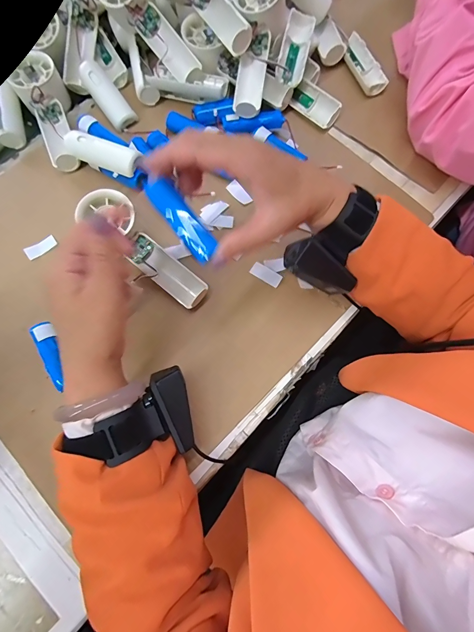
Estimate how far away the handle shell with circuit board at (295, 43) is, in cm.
39.1
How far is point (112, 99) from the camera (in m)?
0.399
